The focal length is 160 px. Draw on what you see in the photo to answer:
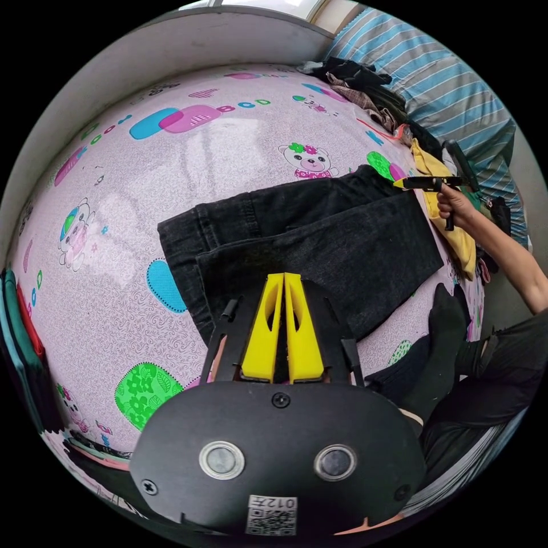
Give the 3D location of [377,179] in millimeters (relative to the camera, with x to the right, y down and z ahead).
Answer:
(242, -237, 298)

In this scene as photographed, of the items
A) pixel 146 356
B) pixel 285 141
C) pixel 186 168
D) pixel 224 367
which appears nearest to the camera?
pixel 224 367

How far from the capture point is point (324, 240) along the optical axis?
0.212 m

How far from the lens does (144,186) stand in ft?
0.634

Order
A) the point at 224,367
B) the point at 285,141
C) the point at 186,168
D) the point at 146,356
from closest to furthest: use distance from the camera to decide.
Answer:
the point at 224,367 → the point at 146,356 → the point at 186,168 → the point at 285,141

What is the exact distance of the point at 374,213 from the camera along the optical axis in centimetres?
25.8

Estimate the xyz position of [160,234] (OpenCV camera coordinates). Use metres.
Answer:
(-0.140, -0.052, 0.161)

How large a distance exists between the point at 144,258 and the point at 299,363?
23.6 centimetres

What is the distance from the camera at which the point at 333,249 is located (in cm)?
21.5

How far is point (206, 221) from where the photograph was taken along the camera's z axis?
17.6 centimetres

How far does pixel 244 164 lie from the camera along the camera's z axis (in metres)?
0.241

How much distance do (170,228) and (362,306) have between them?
275 mm

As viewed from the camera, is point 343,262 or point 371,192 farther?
point 371,192

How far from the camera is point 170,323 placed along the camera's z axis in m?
0.178

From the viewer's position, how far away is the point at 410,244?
0.281m

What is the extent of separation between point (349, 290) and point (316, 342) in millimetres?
160

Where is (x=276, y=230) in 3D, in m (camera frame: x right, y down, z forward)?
(0.000, -0.063, 0.210)

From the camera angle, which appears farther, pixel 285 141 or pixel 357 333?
pixel 285 141

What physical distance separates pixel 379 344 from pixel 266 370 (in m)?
0.274

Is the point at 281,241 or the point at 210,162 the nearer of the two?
the point at 281,241

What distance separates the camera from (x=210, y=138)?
9.27 inches

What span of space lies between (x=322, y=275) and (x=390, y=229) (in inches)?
7.79

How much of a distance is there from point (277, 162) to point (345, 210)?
6.02 inches
